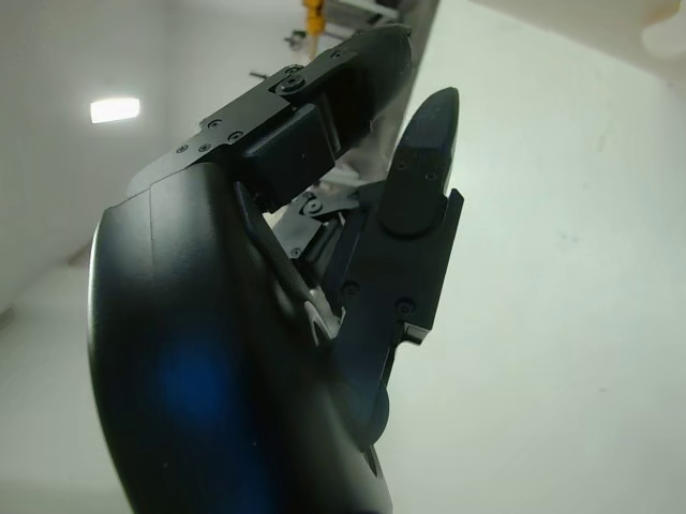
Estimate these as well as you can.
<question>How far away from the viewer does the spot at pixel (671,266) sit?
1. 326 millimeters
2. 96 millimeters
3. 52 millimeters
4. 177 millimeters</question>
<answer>4</answer>
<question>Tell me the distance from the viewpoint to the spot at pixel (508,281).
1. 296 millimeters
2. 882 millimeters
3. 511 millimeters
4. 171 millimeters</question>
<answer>1</answer>
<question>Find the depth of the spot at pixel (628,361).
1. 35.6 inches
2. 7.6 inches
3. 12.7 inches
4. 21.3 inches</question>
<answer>2</answer>
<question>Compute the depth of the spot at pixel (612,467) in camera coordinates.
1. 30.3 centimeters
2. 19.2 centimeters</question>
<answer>2</answer>
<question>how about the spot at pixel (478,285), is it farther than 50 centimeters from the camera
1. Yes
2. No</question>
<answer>2</answer>
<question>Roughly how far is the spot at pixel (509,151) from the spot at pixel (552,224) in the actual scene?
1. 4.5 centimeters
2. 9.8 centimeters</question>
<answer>2</answer>
